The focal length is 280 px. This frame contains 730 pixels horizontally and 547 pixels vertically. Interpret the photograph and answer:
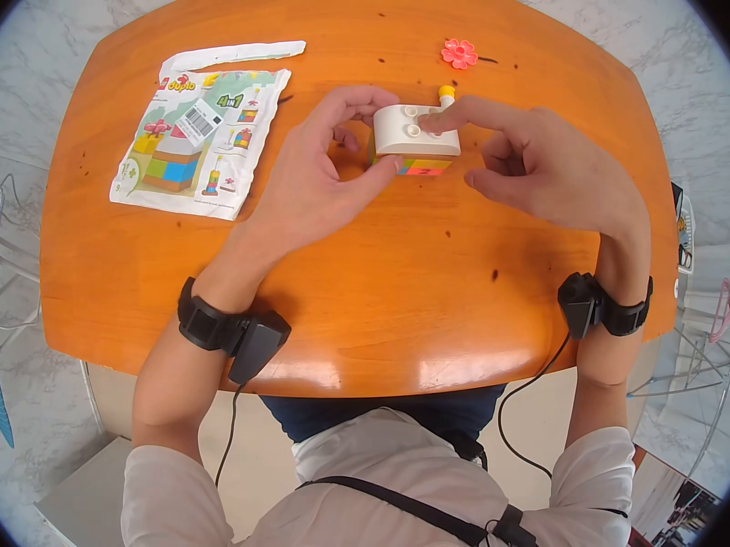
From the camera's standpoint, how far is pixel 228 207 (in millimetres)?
227

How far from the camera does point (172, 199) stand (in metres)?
0.212

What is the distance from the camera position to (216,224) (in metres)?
0.241

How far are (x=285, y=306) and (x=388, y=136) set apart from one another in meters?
0.167

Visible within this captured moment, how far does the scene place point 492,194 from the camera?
16.2cm

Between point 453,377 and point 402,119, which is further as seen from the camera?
point 453,377

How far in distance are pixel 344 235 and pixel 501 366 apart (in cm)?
21.1

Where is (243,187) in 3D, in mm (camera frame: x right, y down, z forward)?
(-110, -79, 231)

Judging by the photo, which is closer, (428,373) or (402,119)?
(402,119)

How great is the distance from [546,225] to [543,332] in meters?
0.119

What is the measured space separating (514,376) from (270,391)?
0.854 ft

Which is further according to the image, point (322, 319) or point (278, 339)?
point (322, 319)

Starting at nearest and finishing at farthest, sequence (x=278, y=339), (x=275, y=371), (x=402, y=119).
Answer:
(x=402, y=119), (x=278, y=339), (x=275, y=371)

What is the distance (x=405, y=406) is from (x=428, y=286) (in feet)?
0.863

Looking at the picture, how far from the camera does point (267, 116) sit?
0.230m

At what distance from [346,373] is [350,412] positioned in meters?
0.208

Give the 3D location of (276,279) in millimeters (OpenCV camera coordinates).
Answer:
(-79, 5, 244)

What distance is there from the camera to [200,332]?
0.604 feet

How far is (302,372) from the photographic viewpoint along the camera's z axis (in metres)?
0.249

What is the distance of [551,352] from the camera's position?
267 millimetres

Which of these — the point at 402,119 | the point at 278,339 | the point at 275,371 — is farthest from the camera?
the point at 275,371

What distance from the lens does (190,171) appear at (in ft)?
0.707

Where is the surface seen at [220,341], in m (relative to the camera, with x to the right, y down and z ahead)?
(-0.116, 0.055, 0.201)
